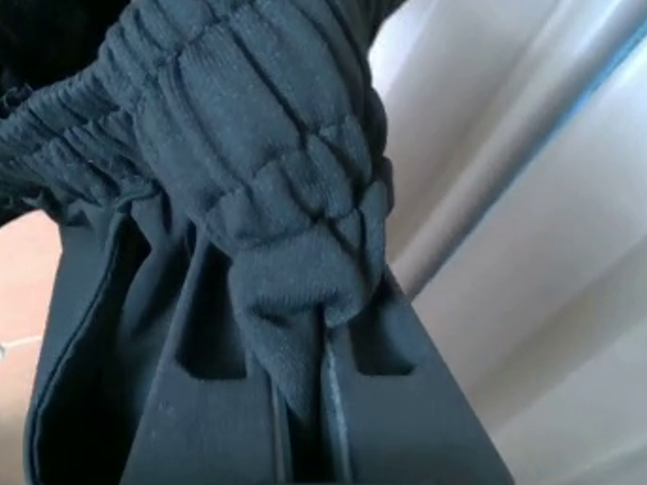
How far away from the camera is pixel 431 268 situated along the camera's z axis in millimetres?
937

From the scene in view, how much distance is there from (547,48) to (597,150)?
0.434 feet

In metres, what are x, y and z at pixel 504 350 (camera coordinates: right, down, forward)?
(0.253, 0.153, 0.928)

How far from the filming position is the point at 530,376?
2.721 ft

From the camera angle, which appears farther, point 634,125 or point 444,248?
point 444,248

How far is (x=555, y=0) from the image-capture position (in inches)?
27.30

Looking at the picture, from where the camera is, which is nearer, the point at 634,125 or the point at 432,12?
the point at 634,125

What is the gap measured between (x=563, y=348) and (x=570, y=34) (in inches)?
14.22

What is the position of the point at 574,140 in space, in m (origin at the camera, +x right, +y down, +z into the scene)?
(0.257, -0.107, 0.673)

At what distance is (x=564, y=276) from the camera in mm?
796

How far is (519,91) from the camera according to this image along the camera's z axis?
750 mm

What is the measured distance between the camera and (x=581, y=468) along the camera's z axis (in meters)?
0.875

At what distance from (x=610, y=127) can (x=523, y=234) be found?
0.577ft

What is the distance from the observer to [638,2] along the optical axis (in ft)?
1.949

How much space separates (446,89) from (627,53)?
0.916 ft

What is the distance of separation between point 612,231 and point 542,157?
4.35 inches

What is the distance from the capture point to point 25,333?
1.174m

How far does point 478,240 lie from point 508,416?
23.4 cm

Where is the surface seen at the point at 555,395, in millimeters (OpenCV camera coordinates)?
(270, 180, 778)

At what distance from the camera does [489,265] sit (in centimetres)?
83.6
